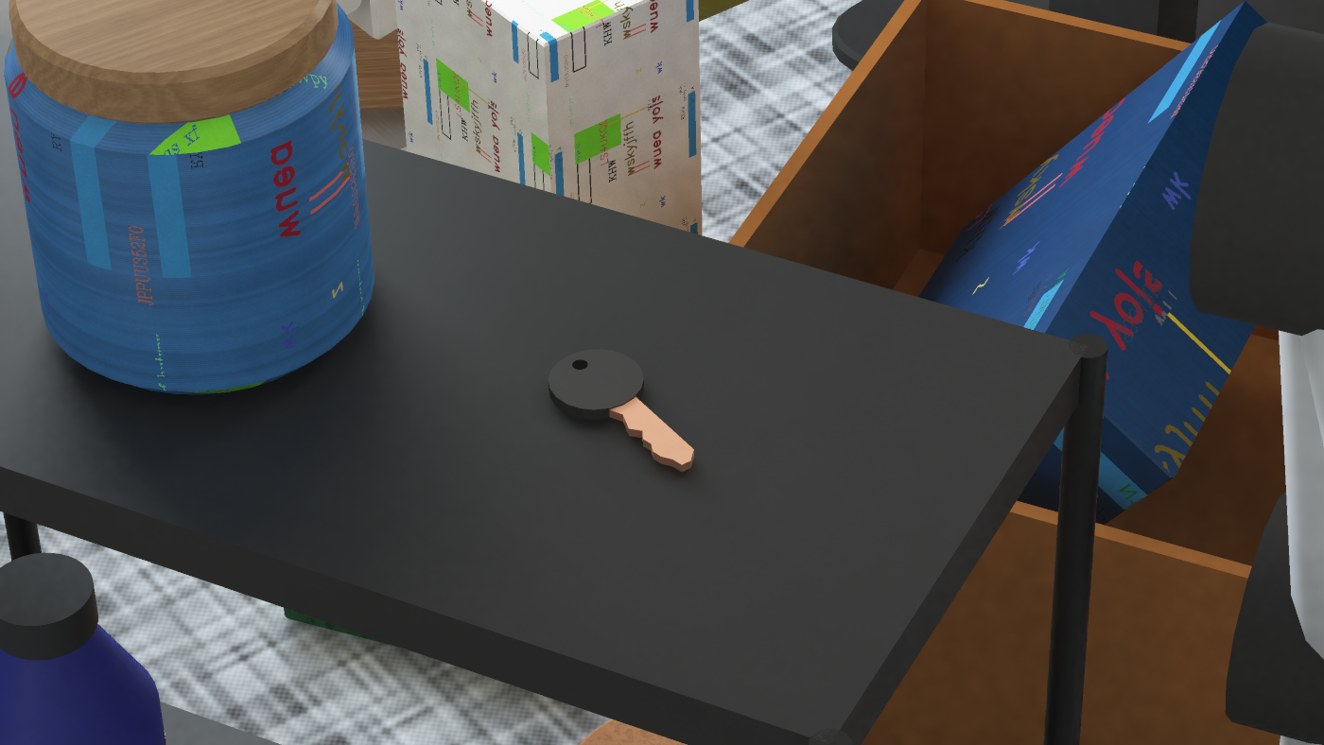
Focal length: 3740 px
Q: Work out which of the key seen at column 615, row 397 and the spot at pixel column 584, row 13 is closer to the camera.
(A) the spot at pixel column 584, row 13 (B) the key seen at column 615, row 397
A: (B) the key seen at column 615, row 397
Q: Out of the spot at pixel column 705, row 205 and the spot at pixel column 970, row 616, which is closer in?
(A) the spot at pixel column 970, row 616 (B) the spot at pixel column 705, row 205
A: (A) the spot at pixel column 970, row 616
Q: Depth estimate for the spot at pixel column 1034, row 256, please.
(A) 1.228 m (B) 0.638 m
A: (A) 1.228 m
